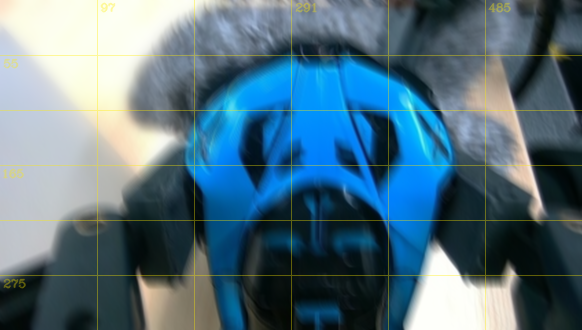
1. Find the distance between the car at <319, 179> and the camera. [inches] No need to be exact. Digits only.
3
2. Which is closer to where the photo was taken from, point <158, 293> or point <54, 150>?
point <54, 150>
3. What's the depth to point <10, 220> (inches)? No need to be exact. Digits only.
5
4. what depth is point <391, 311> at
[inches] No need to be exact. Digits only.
3
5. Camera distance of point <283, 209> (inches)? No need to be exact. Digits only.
3
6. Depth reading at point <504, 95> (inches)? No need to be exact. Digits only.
9
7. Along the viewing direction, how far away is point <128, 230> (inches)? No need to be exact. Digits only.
3
